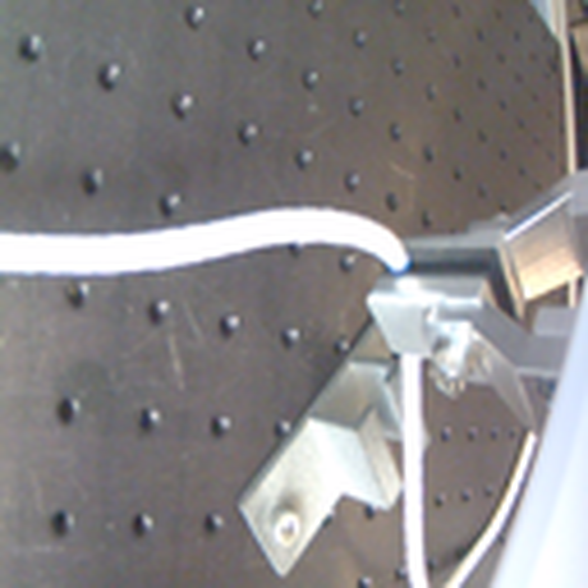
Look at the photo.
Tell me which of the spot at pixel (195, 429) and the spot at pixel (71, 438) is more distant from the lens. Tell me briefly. I'd go with the spot at pixel (195, 429).
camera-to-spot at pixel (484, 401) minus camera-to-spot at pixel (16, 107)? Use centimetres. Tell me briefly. The spot at pixel (484, 401) sits 13.0 cm further back.
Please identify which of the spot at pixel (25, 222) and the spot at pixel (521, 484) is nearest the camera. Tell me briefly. The spot at pixel (25, 222) is closer to the camera.
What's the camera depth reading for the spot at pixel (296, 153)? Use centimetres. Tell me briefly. Around 17.8 cm.
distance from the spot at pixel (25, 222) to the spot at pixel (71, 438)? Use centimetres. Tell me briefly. That's roughly 4.8 cm.
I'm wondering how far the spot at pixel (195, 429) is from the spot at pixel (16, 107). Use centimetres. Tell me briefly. Straight line: 9.2 cm.
